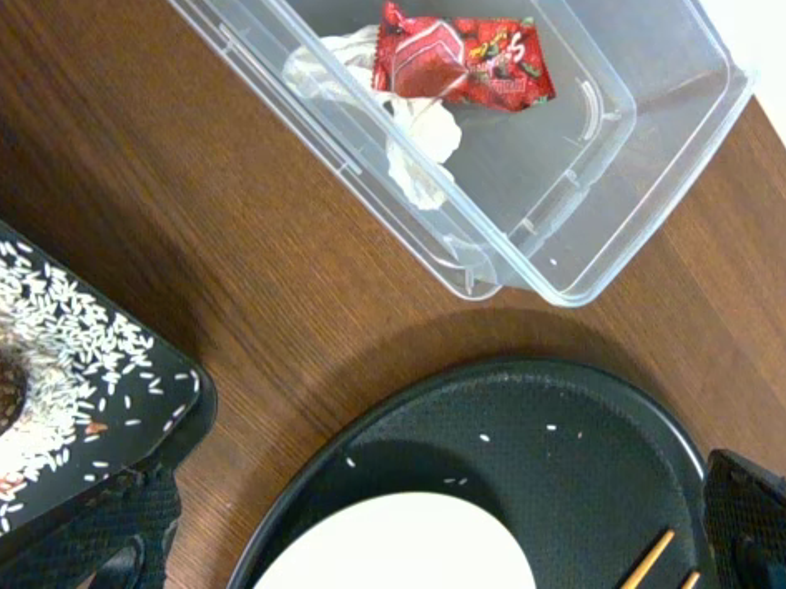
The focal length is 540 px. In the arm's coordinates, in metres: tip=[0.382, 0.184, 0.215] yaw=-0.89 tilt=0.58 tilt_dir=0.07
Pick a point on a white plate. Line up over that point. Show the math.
White plate: at (411, 539)
Where the gripper would land: (300, 352)
Gap right in the picture ~ 0.065 m
Gap up in the picture ~ -0.113 m
Picture right, in the arm's axes = (cos(yaw), sin(yaw)) = (cos(-0.89), sin(-0.89)) = (0.629, -0.777)
Picture up, in the arm's axes = (-sin(yaw), cos(yaw)) = (0.777, 0.629)
Move = gap right * picture right + gap up * picture up = 0.065 * (0.629, -0.777) + (-0.113) * (0.777, 0.629) = (-0.047, -0.122) m
Goal = tip + move = (0.382, 0.184) + (-0.047, -0.122) = (0.335, 0.062) m
Length of the move = sqrt((-0.047)**2 + (-0.122)**2) = 0.131 m
Lined up already (within 0.02 m)? 0.131 >= 0.02, so no
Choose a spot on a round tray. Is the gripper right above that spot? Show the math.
Round tray: at (532, 438)
Where the gripper would land: (300, 352)
Gap right in the picture ~ 0.151 m
Gap up in the picture ~ -0.060 m
Picture right, in the arm's axes = (cos(yaw), sin(yaw)) = (cos(-0.89), sin(-0.89)) = (0.629, -0.777)
Picture up, in the arm's axes = (-sin(yaw), cos(yaw)) = (0.777, 0.629)
Move = gap right * picture right + gap up * picture up = 0.151 * (0.629, -0.777) + (-0.060) * (0.777, 0.629) = (0.048, -0.155) m
Goal = tip + move = (0.382, 0.184) + (0.048, -0.155) = (0.430, 0.029) m
Length of the move = sqrt(0.048**2 + (-0.155)**2) = 0.162 m
Lined up (within 0.02 m)? 0.162 >= 0.02, so no
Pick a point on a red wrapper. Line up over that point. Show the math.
Red wrapper: at (466, 59)
Where the gripper would land: (300, 352)
Gap right in the picture ~ 0.087 m
Gap up in the picture ~ 0.169 m
Picture right, in the arm's axes = (cos(yaw), sin(yaw)) = (cos(-0.89), sin(-0.89)) = (0.629, -0.777)
Picture up, in the arm's axes = (-sin(yaw), cos(yaw)) = (0.777, 0.629)
Move = gap right * picture right + gap up * picture up = 0.087 * (0.629, -0.777) + 0.169 * (0.777, 0.629) = (0.186, 0.039) m
Goal = tip + move = (0.382, 0.184) + (0.186, 0.039) = (0.568, 0.223) m
Length of the move = sqrt(0.186**2 + 0.039**2) = 0.190 m
Lined up already (within 0.02 m)? 0.190 >= 0.02, so no
